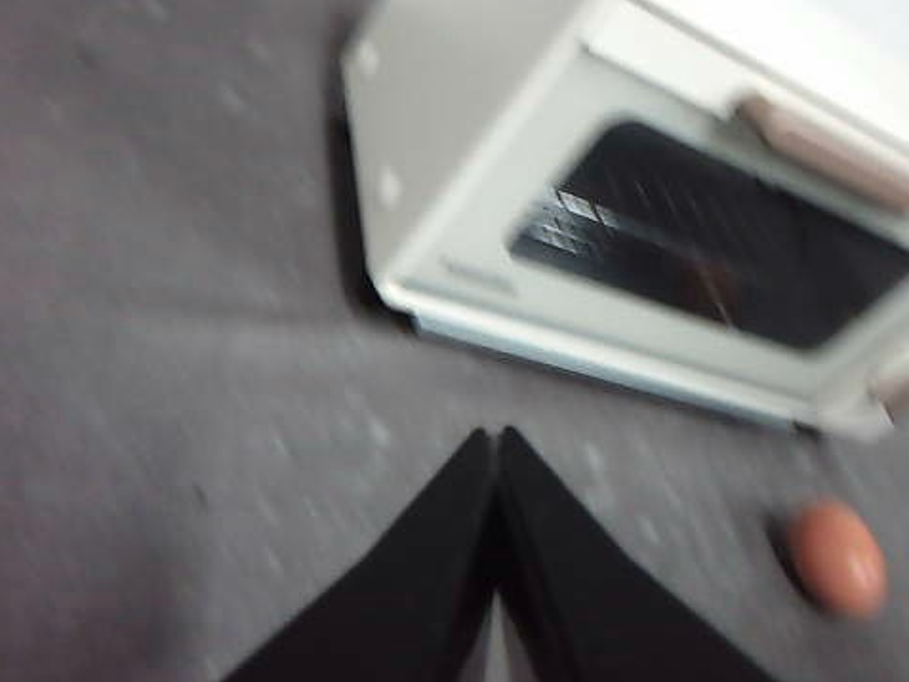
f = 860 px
the egg real width: 45 mm
the egg range from camera: 445 mm
